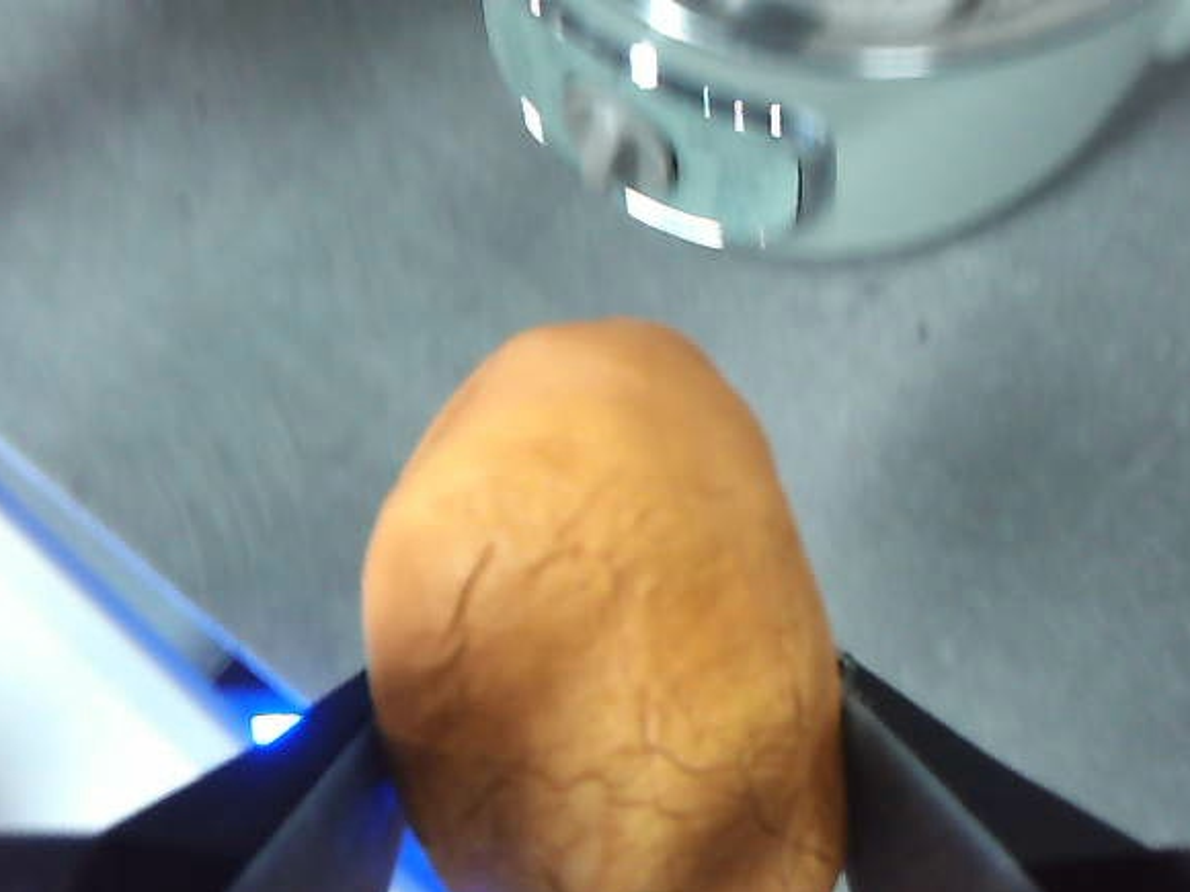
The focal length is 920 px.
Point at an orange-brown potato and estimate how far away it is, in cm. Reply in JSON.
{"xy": [608, 679], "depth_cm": 8.9}
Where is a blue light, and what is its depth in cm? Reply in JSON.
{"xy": [85, 679], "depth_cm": 35.9}
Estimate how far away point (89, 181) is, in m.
0.38
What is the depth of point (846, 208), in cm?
29.6
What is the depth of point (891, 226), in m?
0.31
